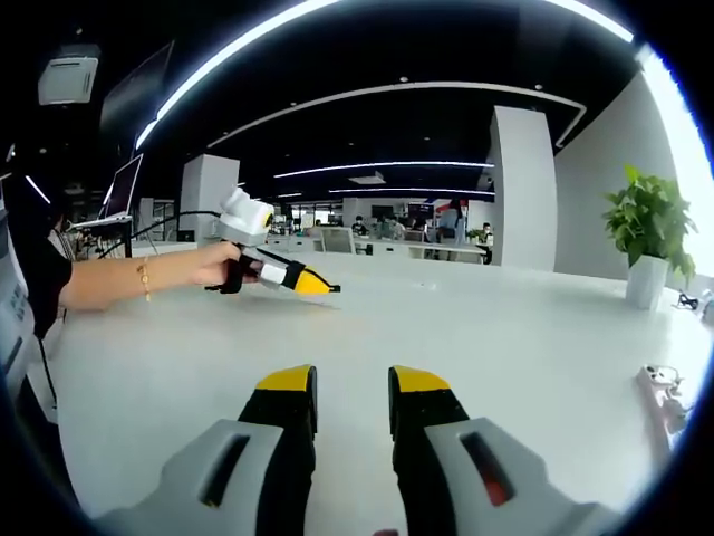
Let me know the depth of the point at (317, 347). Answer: 9.1 in
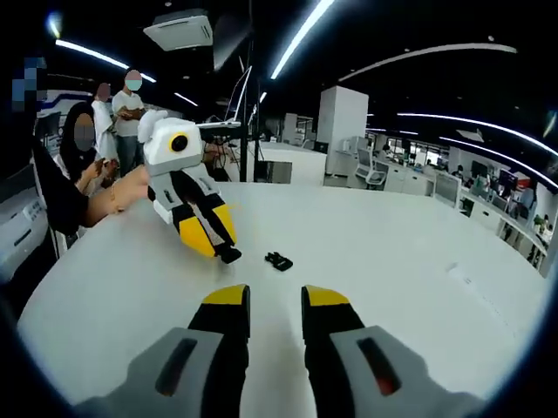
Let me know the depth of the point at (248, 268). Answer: 7.7 in
